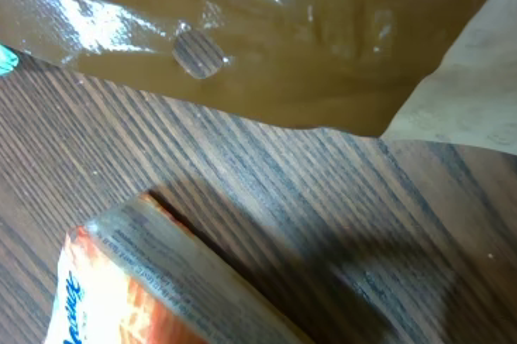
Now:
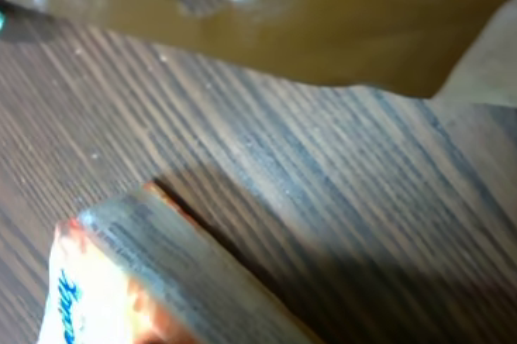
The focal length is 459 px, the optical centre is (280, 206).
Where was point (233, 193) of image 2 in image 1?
[220, 206]
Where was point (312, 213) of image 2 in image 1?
[287, 223]
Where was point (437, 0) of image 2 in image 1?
[374, 76]
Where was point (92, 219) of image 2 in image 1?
[97, 227]
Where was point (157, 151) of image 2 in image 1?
[152, 169]
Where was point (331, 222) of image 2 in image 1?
[304, 230]
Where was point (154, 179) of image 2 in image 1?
[149, 191]
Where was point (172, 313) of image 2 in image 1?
[168, 306]
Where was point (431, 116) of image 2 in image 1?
[383, 145]
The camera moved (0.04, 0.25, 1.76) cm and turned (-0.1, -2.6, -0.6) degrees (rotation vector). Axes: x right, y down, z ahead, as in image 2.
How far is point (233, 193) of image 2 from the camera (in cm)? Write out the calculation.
Same point in image 1: (220, 206)
Lens distortion: small
Without the rotation = (220, 206) rotated by (0.1, 2.6, 0.6) degrees = (241, 205)
Shift in y = 205 − 193 = 12 px
Pixels from centre = 205 − 206 = -1 px
Depth = (focal length × move down − pixels from centre × move ahead) / shift = (459 × 0.25 − (-1) × 1.76) / 12 = (114.75 − (-1.76)) / 12 = 116.51 / 12 = 9.7 cm
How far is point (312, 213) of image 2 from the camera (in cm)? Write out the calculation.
Same point in image 1: (287, 223)
Lens distortion: small
Without the rotation = (287, 223) rotated by (0.1, 2.6, 0.6) degrees = (308, 222)
Shift in y = 222 − 213 = 9 px, too small to triangulate
Depth by eye ≈ 9.4 cm
